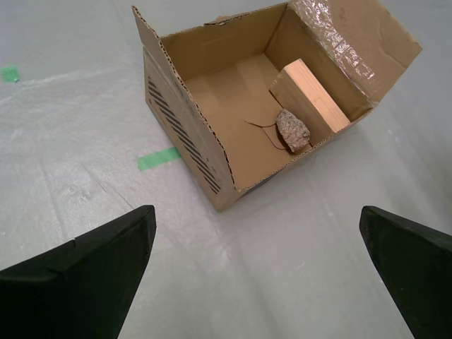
The wooden block located at (297, 90) vs the rock located at (294, 131): smaller in real life is the rock.
to get centred horizontally in the frame, the wooden block located at (297, 90) needs to go left.
Answer: to be horizontally centred in the photo, the rock located at (294, 131) moves left.
